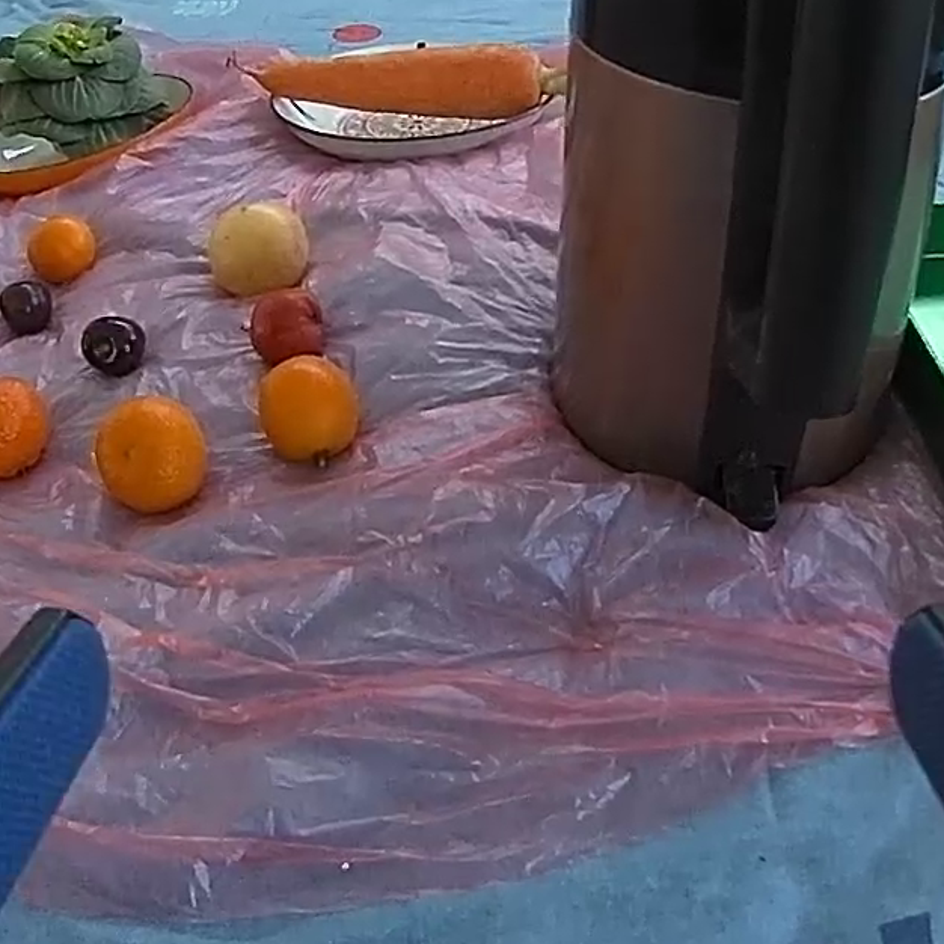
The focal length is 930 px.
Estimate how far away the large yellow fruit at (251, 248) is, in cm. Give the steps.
Actual span ≈ 5.0 cm
Edges: (208, 259), (307, 236)
Apparent span = sqrt((307 - 208)^2 + (259 - 236)^2) = 102 px
Depth = focal length * actual span / apparent span = 930 * 5.0 / 102 = 45.6 cm
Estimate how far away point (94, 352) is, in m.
0.393
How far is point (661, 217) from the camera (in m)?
0.287
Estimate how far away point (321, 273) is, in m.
0.446
